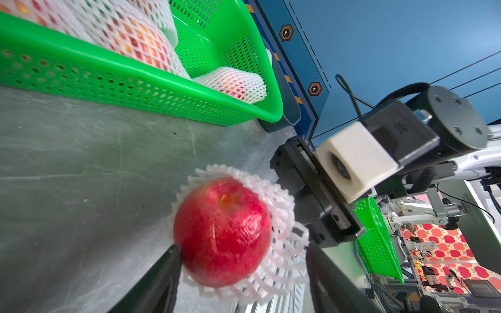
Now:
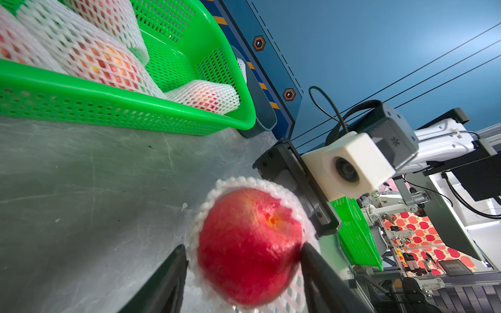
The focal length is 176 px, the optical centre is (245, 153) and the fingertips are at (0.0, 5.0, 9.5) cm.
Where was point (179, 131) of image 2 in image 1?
[204, 119]
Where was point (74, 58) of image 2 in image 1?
[107, 34]
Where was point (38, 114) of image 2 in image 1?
[71, 92]
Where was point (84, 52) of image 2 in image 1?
[117, 28]
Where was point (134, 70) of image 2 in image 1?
[165, 51]
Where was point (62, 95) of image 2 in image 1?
[96, 68]
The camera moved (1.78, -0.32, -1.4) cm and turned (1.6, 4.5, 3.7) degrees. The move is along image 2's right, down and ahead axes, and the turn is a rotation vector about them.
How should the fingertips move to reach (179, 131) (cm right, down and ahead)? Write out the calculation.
In image 1: (204, 119)
Lens distortion: small
Corrected for the turn = (204, 119) rotated by (-1.6, -4.5, -3.7) degrees = (187, 127)
Parallax in x = 187 − 179 = 8 px, too small to triangulate
Estimated depth ≈ 27.5 cm
Right of the camera = (x − centre x) × depth ÷ focal length = (179 − 245) × 27.5 ÷ 176 = -10.3 cm
Down from the camera = (y − centre y) × depth ÷ focal length = (131 − 153) × 27.5 ÷ 176 = -3.4 cm
Offset = (right, down, depth) − fingertips = (-10.3, -3.4, 27.5) − (0.0, 5.0, 9.5) = (-10.3, -8.4, 18.0) cm
Between the fingers? no
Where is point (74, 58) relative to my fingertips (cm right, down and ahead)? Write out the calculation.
In image 1: (107, 34)
Lens distortion: small, but non-square pixels can throw off triangulation
Estimated depth ≈ 16.0 cm
Right of the camera ≈ -15.6 cm
Down from the camera ≈ -8.2 cm
Offset = (right, down, depth) − fingertips = (-15.6, -8.2, 16.0) − (0.0, 5.0, 9.5) = (-15.6, -13.2, 6.5) cm
Between the fingers? no
